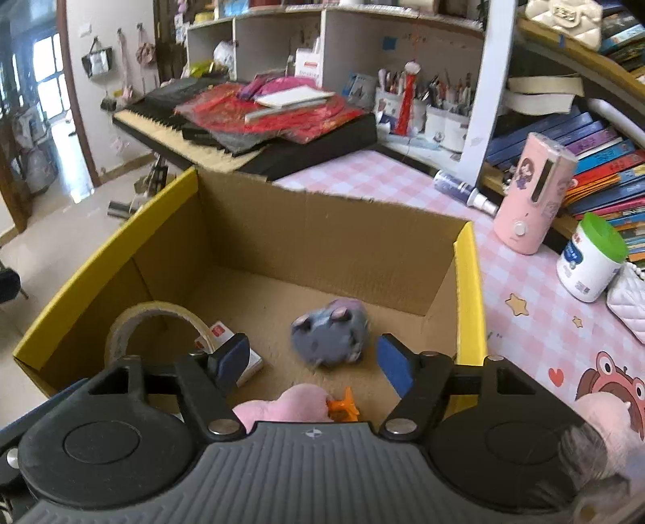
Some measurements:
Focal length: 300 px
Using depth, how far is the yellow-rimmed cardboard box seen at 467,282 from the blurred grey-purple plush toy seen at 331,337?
around 10.8 cm
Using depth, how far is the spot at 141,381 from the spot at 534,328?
around 37.3 cm
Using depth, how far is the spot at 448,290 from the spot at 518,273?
around 21.0 cm
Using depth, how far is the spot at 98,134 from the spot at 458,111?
around 243.3 cm
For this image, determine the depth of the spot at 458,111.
around 56.2 cm
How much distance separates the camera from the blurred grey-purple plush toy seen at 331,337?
around 22.6 cm
